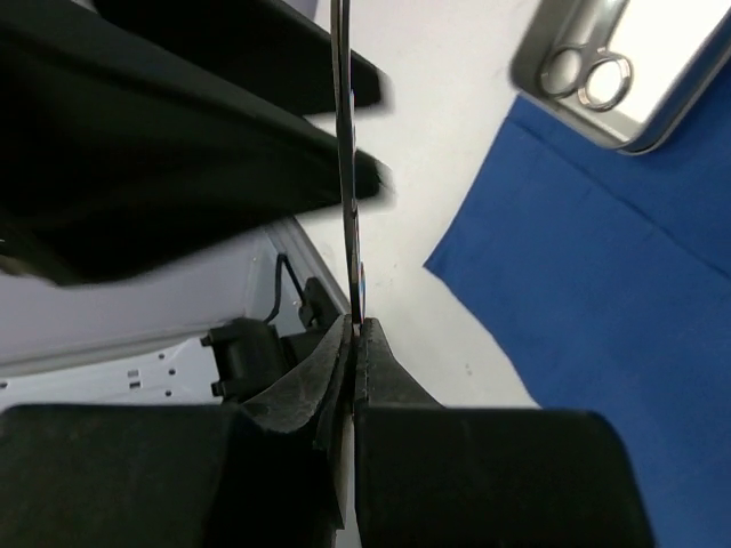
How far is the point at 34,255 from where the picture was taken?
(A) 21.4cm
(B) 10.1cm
B
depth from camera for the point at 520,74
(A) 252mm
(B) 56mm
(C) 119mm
A
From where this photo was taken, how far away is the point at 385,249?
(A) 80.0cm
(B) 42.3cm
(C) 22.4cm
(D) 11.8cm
B
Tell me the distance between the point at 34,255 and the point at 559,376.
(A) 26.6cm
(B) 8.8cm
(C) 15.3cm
A
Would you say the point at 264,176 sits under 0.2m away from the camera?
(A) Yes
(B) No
A
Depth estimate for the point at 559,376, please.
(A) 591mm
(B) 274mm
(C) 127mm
B
